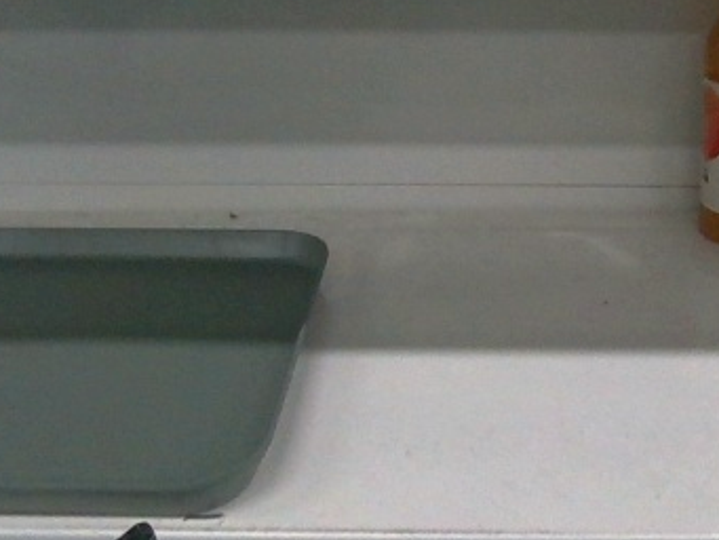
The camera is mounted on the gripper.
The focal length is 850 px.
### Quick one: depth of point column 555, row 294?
The depth is 0.482 meters.

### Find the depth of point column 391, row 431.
Estimated at 0.359 meters.

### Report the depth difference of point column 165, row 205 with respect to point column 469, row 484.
It's 0.297 meters farther away.

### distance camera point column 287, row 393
0.389 meters from the camera.

